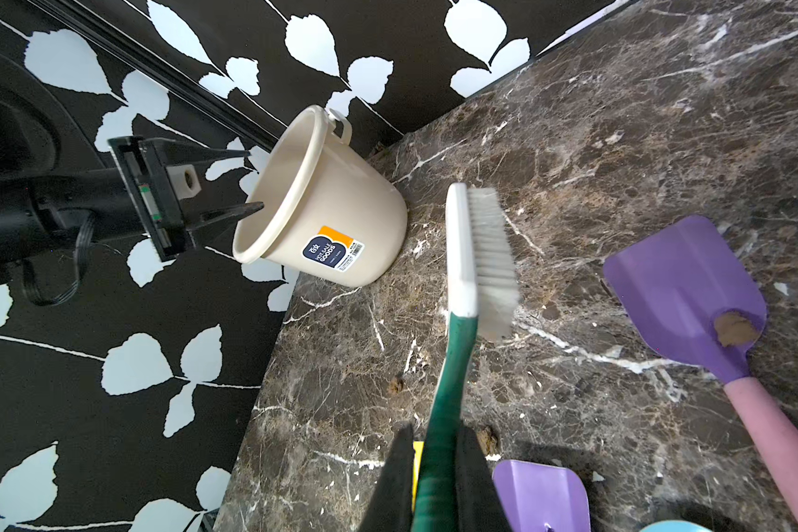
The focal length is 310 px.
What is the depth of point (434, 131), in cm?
54.2
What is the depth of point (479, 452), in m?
0.079
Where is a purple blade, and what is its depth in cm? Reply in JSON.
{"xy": [676, 277], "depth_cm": 22.1}
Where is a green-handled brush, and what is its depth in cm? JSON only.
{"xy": [484, 296], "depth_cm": 12.6}
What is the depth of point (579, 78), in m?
0.366
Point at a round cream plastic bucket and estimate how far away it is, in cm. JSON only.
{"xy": [329, 222], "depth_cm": 38.2}
